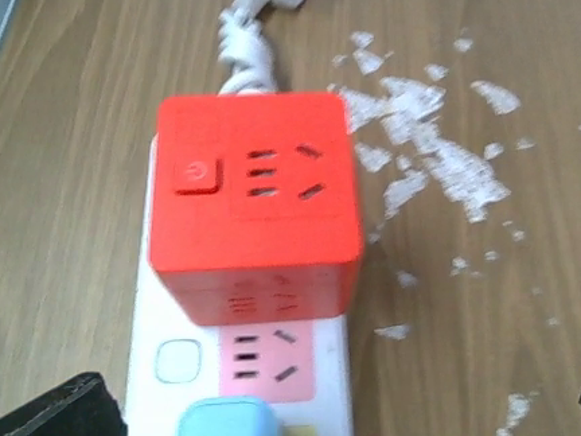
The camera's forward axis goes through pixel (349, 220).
### What is the 3D position of the white button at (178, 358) relative to the camera, given as x, y, z in centimeters with axes x right, y down, z forward?
(-6.1, 5.0, 18.9)

### Give the socket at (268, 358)'s coordinates in the camera frame, in centimeters, with axes x right, y down, z forward.
(-2.9, 5.0, 19.0)

